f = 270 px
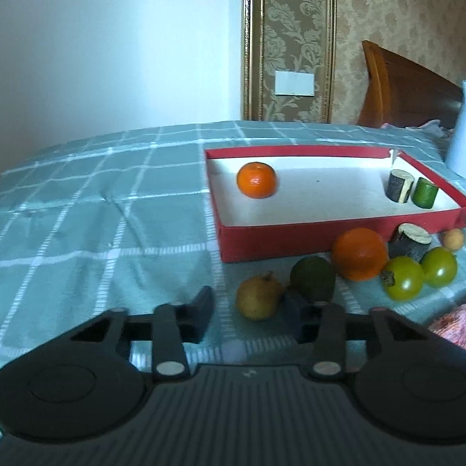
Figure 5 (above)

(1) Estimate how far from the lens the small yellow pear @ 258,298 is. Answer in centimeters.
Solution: 15.6 cm.
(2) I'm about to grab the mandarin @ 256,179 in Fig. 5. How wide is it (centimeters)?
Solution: 4.6 cm.
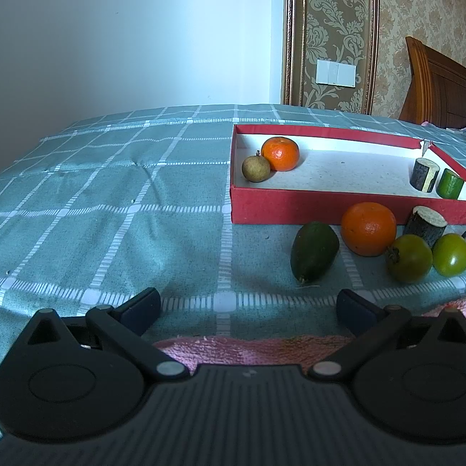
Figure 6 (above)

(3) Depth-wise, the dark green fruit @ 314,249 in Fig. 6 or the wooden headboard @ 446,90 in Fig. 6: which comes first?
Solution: The dark green fruit.
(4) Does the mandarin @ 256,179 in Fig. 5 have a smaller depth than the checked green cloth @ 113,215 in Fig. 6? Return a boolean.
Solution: False
